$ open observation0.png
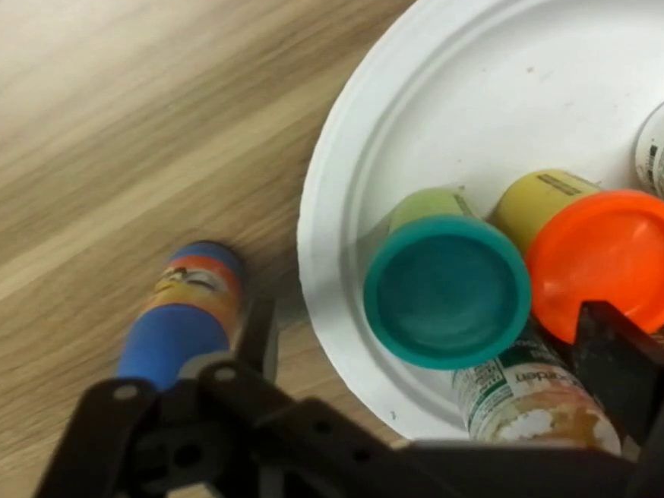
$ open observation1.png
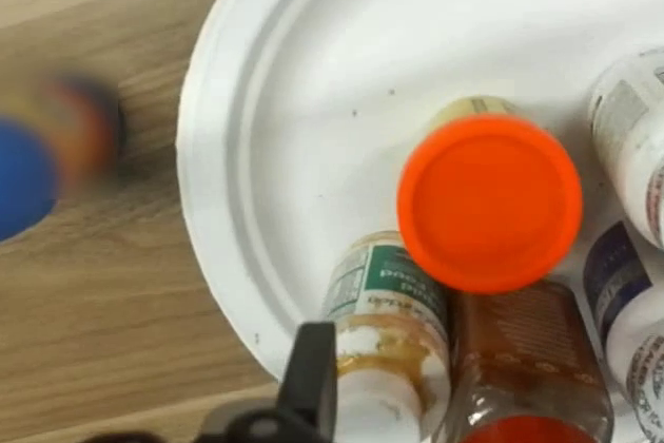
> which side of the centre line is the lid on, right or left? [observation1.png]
right
